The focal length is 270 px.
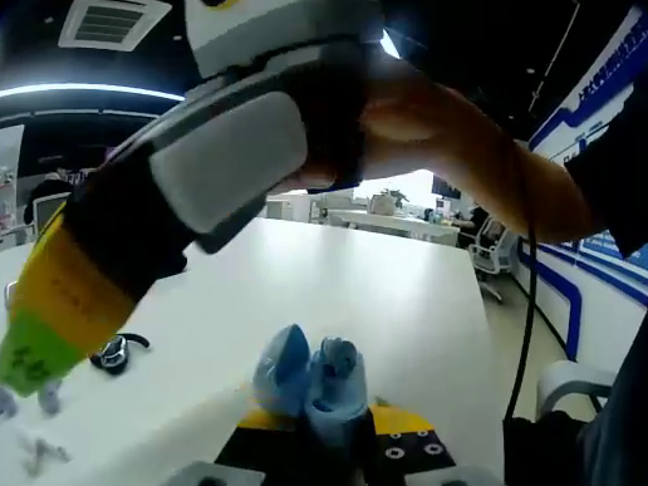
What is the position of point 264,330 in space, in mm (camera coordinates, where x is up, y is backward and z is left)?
(-67, -192, 47)

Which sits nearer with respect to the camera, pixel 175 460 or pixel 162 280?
pixel 175 460

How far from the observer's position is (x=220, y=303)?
233 millimetres

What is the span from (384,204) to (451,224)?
676 mm

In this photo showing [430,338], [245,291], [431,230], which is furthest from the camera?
[431,230]

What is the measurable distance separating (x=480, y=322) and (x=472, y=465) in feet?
0.604

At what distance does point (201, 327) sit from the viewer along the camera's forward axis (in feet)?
0.608

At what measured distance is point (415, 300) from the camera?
0.916 feet

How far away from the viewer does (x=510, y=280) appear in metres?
3.240

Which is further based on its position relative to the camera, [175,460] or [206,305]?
[206,305]

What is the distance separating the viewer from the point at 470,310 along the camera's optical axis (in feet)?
0.848

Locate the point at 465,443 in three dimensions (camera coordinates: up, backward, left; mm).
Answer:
(-94, -86, -68)

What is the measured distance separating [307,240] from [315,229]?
21.5 cm

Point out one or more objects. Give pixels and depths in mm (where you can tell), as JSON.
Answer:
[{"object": "earbud case", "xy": [112, 357], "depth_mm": 114}, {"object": "loose earbuds", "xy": [37, 447]}]

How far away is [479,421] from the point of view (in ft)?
0.329

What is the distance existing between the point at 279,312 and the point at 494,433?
0.193 meters

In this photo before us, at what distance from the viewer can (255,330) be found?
7.48 inches

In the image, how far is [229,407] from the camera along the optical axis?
10.8 centimetres
